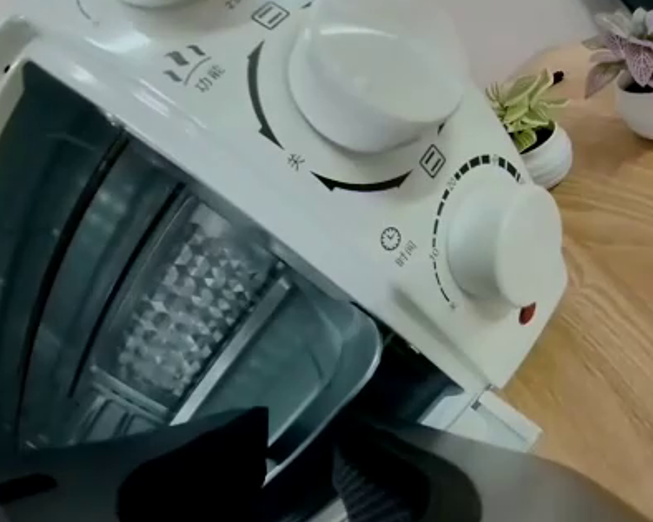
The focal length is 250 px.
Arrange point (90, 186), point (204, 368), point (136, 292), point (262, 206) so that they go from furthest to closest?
1. point (204, 368)
2. point (136, 292)
3. point (90, 186)
4. point (262, 206)

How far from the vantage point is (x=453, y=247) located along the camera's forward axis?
70 mm

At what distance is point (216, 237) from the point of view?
28.2 centimetres

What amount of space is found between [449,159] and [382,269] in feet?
0.12

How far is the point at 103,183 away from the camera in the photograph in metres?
0.10

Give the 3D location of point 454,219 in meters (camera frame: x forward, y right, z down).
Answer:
(0.069, 0.037, -0.012)

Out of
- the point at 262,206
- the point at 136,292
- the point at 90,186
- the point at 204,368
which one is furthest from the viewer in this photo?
the point at 204,368

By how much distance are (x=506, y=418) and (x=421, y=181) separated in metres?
0.10

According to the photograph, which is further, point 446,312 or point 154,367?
point 154,367

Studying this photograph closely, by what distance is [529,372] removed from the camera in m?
0.11

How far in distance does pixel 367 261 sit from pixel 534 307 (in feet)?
0.29

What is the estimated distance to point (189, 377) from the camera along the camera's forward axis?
290 mm

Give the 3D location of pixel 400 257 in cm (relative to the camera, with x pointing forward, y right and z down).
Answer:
(6.7, 2.0, -0.1)

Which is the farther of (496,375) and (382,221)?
(496,375)

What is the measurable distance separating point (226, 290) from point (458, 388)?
0.883 feet

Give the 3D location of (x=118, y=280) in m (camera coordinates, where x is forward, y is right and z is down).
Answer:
(0.208, -0.215, 0.016)

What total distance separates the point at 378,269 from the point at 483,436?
0.308ft

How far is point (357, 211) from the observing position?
0.06 metres

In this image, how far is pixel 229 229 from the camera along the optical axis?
0.936 ft

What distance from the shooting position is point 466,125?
66 mm

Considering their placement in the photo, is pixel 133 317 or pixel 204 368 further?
pixel 204 368

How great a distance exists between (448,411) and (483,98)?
0.13 meters

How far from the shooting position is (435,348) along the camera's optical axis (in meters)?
0.09
